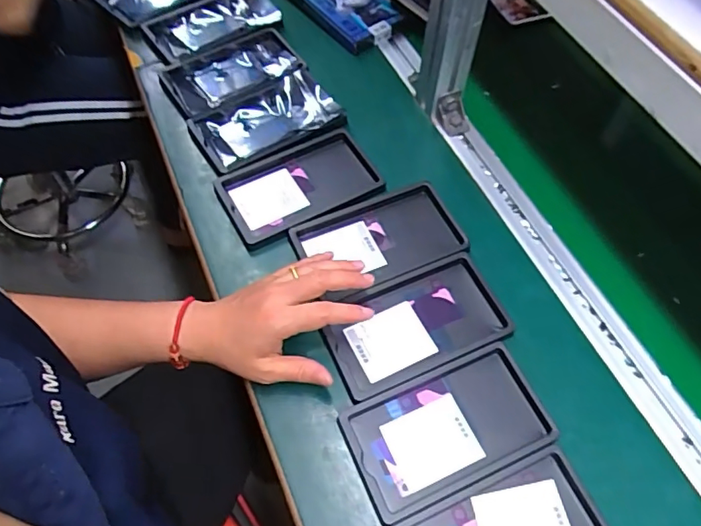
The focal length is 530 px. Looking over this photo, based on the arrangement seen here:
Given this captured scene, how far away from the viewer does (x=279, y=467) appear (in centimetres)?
43.0

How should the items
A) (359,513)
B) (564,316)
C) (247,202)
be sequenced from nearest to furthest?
(359,513), (564,316), (247,202)

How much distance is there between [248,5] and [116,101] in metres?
0.407

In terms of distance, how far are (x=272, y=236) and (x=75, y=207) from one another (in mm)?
1023

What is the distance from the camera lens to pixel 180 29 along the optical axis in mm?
690

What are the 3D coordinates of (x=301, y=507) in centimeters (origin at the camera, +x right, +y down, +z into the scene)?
(-3.8, 19.0, 41.2)

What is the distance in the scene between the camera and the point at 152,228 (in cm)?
135.9

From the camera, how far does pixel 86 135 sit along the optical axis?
1.010 m

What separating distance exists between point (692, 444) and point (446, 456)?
212 mm

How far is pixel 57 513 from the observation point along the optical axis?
0.240 meters

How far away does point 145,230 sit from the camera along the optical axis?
1372mm

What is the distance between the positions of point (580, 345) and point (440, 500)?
197mm

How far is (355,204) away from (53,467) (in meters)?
0.373

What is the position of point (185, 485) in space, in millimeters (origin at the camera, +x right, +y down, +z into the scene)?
(-201, 270, 645)

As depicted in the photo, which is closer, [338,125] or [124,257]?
[338,125]

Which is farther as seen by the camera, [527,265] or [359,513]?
[527,265]

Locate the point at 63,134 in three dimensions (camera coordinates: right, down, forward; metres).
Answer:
(-0.545, -0.244, 1.008)

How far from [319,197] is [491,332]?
224 mm

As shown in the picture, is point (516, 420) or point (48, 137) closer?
point (516, 420)

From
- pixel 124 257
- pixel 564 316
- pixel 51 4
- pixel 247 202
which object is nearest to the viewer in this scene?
pixel 564 316

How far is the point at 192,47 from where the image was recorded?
66.8 centimetres

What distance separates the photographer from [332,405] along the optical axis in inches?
17.51

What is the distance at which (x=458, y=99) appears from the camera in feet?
1.989
